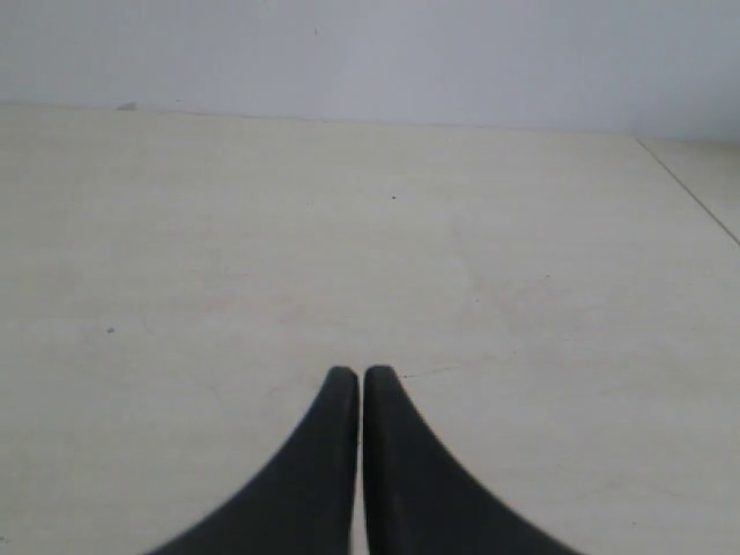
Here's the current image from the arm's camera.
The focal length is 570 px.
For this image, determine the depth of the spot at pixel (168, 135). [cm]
Somewhere near 58 centimeters.

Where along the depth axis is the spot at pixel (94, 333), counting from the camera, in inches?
14 inches from the camera.

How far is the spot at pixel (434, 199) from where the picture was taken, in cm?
Maybe 51 centimeters.

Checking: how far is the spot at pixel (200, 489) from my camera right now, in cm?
The depth is 27 centimeters.

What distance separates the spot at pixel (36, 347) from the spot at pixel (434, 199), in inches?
About 13 inches.

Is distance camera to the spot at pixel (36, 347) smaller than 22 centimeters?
no

